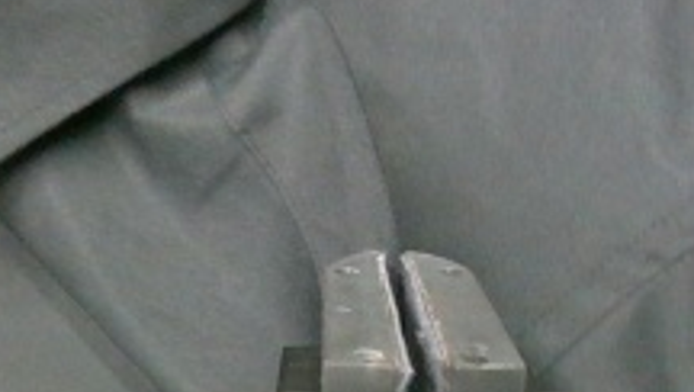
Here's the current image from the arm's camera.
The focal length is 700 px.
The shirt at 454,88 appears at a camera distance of 0.19 m.
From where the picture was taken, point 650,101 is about 0.18 m away.
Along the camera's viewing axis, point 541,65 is 0.19 m out.
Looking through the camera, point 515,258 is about 0.17 m away.
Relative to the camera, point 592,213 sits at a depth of 0.17 m.
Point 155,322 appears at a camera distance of 0.16 m.
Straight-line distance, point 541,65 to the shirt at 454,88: 0.02 m.
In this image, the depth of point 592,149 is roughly 0.17 m.
